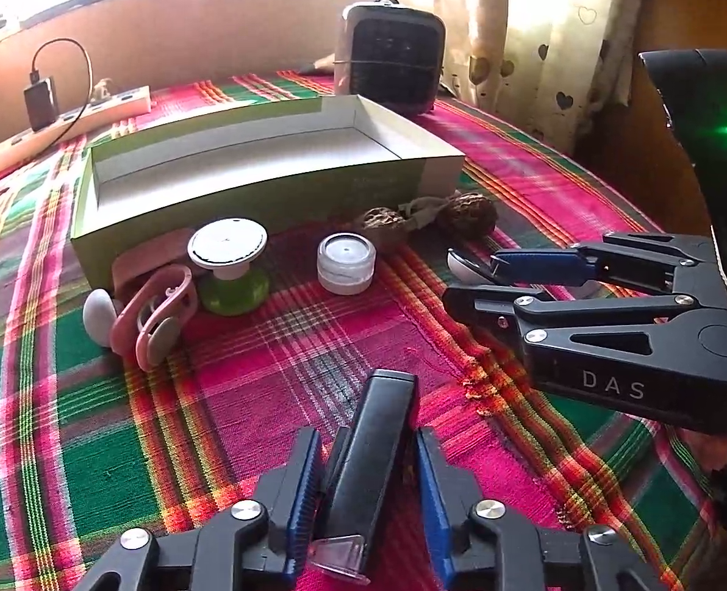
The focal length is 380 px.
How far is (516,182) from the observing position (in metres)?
0.310

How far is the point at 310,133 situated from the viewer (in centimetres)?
32.0

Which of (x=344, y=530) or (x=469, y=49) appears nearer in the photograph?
(x=344, y=530)

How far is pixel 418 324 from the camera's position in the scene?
170 mm

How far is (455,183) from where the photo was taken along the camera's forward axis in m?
0.256

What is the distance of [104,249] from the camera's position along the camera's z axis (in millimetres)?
147

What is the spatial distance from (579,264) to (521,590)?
0.153m

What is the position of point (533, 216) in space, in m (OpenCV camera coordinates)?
(0.131, -0.064, 0.267)

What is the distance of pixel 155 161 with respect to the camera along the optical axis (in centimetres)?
25.9

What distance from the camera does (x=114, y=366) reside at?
13.4cm

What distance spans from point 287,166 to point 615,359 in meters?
0.249

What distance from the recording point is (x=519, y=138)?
426mm

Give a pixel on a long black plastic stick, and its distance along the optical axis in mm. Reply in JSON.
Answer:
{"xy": [374, 446], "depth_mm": 100}

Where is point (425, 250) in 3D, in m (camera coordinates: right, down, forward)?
(0.035, -0.026, 0.213)

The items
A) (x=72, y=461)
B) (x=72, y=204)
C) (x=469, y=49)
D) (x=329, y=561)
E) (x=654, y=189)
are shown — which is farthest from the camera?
(x=654, y=189)

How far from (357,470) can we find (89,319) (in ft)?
0.411

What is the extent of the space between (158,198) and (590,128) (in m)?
1.101

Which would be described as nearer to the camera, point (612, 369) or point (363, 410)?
point (612, 369)
